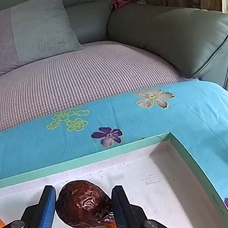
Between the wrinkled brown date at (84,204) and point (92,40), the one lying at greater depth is point (92,40).
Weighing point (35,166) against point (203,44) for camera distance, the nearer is point (35,166).
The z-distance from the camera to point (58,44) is 64.7 cm.
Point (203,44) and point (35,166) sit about 50.2 cm from each other.
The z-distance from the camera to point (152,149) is 24.0 cm.
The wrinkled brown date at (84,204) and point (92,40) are 86.5 cm apart.
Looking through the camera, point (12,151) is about 26.9 cm away.
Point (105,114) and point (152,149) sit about 12.1 cm from each other.
